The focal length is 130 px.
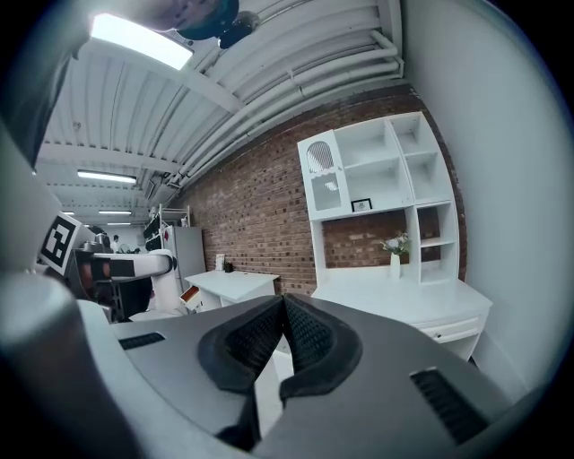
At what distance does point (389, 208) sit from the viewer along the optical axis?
713 millimetres

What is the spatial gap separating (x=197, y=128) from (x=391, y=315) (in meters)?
2.79

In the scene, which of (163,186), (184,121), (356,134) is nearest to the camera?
(356,134)

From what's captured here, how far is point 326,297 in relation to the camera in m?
0.77

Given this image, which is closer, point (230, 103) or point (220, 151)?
point (230, 103)

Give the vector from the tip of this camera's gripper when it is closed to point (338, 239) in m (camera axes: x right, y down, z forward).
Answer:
(0.469, 0.072, 1.043)

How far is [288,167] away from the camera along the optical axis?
1.39m

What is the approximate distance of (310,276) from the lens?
1.28 m

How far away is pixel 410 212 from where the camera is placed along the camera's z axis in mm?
714

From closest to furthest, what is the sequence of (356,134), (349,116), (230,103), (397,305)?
(397,305) → (356,134) → (349,116) → (230,103)

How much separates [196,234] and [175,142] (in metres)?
1.61

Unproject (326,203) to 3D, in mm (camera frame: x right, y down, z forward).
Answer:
(278, -155, 898)

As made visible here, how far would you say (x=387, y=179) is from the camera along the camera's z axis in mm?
885

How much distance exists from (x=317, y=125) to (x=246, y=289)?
176.0cm

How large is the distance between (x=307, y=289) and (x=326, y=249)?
1.527 ft

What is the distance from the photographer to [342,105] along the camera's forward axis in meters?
1.07

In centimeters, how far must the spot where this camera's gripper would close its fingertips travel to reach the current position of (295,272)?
133.4

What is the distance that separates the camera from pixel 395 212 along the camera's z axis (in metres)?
0.92

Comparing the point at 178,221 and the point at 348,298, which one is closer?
the point at 348,298

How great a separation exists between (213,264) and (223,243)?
0.52 meters

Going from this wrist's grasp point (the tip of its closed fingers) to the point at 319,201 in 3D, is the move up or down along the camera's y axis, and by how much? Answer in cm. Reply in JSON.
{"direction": "up", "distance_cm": 22.3}

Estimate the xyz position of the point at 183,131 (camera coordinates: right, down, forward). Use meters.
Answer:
(-1.545, -1.421, 1.500)

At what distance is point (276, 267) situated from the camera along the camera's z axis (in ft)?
4.82

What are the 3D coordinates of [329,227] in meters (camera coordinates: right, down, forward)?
(0.390, 0.014, 1.187)

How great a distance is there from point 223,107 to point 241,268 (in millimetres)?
2023

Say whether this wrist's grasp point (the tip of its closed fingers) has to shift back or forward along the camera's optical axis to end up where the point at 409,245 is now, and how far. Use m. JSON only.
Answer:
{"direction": "forward", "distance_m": 0.638}

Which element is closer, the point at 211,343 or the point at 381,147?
the point at 211,343
